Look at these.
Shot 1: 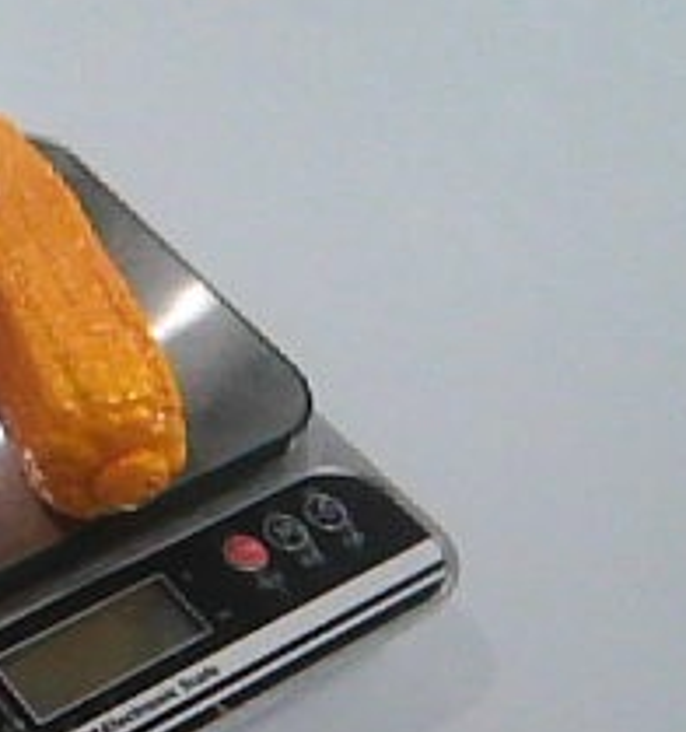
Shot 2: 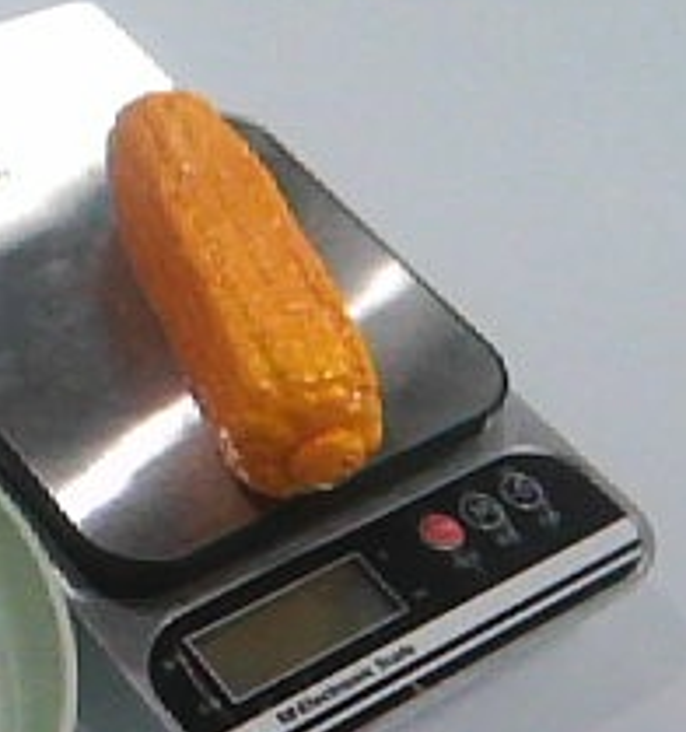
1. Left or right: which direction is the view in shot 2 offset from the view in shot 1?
left
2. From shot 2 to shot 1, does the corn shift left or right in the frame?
left
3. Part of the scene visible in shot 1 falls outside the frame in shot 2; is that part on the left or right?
right
